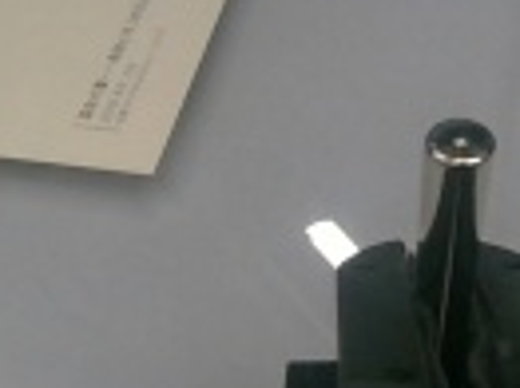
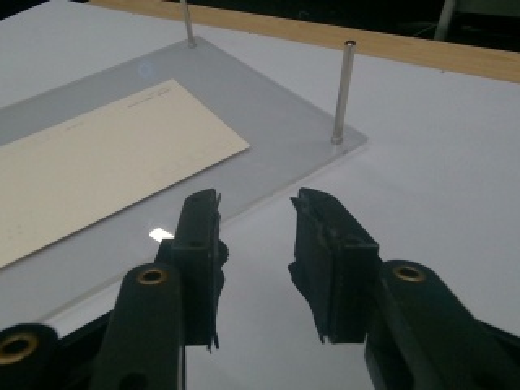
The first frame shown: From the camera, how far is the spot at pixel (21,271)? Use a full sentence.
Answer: The spot at pixel (21,271) has a depth from the camera of 15.9 cm.
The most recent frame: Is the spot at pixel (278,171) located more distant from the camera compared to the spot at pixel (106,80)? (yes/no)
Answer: no
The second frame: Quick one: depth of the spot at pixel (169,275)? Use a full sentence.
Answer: The estimated depth of the spot at pixel (169,275) from the camera is 6.8 cm.
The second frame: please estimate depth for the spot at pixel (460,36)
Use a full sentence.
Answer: The range from the camera to the spot at pixel (460,36) is 173.6 cm.
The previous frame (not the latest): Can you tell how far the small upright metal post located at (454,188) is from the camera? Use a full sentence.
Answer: The distance from the camera to the small upright metal post located at (454,188) is 8.9 cm.
